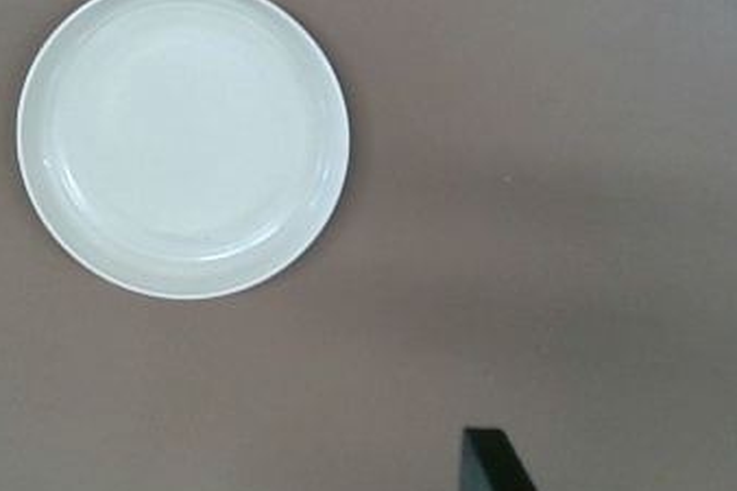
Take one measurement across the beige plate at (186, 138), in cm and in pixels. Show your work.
Real size ≈ 20.0 cm
Edge pixels: (16, 138), (349, 138)
Apparent size = 349 - 16 = 333 px
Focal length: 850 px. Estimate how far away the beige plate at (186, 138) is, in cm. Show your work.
Depth = focal length · real size / apparent size = 850 · 20.0 / 333 = 51.1 cm
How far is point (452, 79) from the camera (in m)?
0.521
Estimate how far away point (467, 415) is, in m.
0.571
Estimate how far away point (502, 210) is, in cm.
54.0
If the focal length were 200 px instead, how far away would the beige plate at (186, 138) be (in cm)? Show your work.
Depth = focal length · real size / apparent size = 200 · 20.0 / 333 = 12.0 cm
